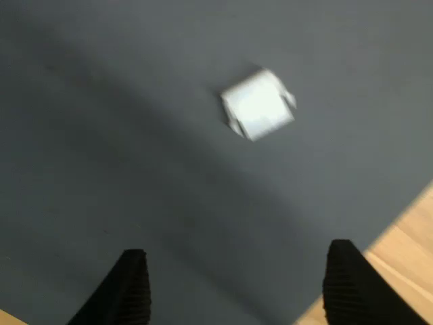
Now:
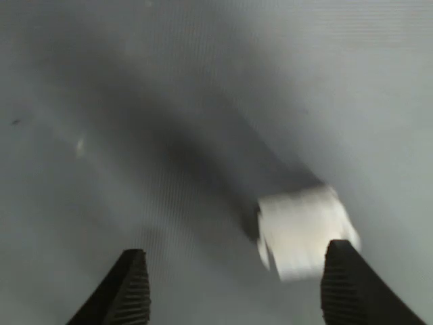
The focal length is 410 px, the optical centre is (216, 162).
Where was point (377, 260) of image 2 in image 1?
[316, 119]
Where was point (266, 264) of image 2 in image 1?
[242, 142]
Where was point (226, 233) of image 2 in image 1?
[209, 124]
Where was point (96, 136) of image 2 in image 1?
[106, 69]
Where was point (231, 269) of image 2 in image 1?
[218, 153]
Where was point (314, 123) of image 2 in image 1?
[246, 26]
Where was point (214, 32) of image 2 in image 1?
out of view
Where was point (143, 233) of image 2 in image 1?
[152, 138]
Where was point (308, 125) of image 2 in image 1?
[242, 28]
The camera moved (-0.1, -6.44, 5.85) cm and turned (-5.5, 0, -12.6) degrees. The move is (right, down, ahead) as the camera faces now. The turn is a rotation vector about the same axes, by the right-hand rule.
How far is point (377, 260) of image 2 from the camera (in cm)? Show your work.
Same point in image 1: (316, 119)
Lens distortion: small
Without the rotation = (316, 119) rotated by (5.5, 0, 12.6) degrees = (329, 102)
Disparity in y = 102 - 260 = -158 px
Pixels from centre = 102 - 162 = -60 px
Depth = (focal length · move down - pixels from centre · move ahead) / disparity = (410 · (-6.44) - (-60) · 5.85) / (-158) = (-2640.4 - (-351)) / (-158) = -2289.4 / (-158) = 14.5 cm
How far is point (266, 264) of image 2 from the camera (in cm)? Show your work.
Same point in image 1: (242, 142)
Lens distortion: small
Without the rotation = (242, 142) rotated by (5.5, 0, 12.6) degrees = (250, 109)
Disparity in y = 109 - 264 = -155 px
Pixels from centre = 109 - 162 = -53 px
Depth = (focal length · move down - pixels from centre · move ahead) / disparity = (410 · (-6.44) - (-53) · 5.85) / (-155) = (-2640.4 - (-310.05)) / (-155) = -2330.35 / (-155) = 15.0 cm
